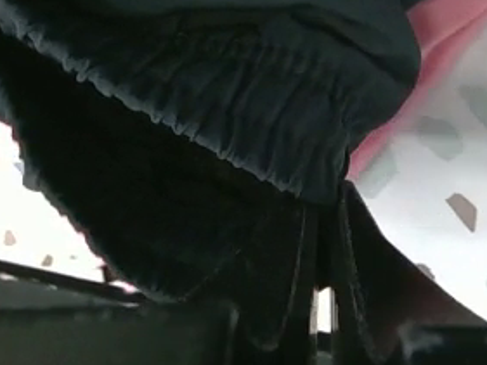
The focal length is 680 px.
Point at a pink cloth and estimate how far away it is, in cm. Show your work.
Location: (449, 16)
Endpoints: (418, 4), (465, 48)
Span in pixels = √((465 - 418)² + (48 - 4)²) = 64 px
True span ≈ 1.9 cm
Distance = focal length · true span / span in pixels = 680 · 1.9 / 64 = 20.2 cm
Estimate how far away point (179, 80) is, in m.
0.15
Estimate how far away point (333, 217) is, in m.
0.13
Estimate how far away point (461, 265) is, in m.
0.22
